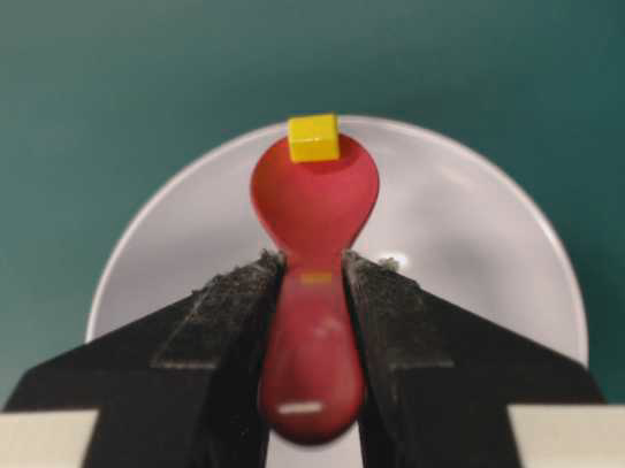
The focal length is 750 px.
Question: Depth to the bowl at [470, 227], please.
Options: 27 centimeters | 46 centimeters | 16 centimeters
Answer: 27 centimeters

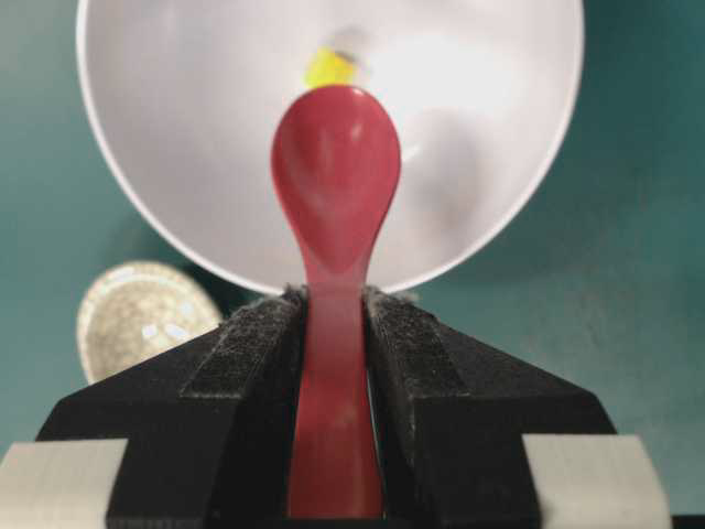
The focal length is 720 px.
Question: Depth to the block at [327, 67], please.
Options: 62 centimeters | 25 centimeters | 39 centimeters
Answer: 25 centimeters

